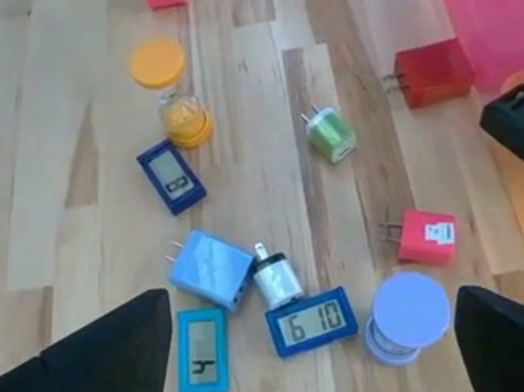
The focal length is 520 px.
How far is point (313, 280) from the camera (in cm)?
41.2
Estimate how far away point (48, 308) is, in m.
0.429
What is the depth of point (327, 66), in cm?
48.9
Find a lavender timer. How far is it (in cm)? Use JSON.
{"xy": [409, 324], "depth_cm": 29.4}
